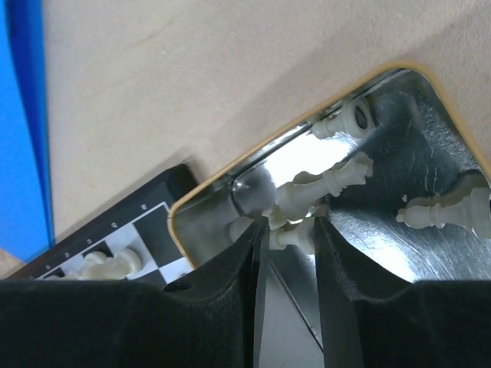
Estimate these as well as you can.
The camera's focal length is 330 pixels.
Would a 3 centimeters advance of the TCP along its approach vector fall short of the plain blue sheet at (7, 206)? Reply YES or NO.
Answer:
YES
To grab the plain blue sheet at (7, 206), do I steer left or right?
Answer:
Left!
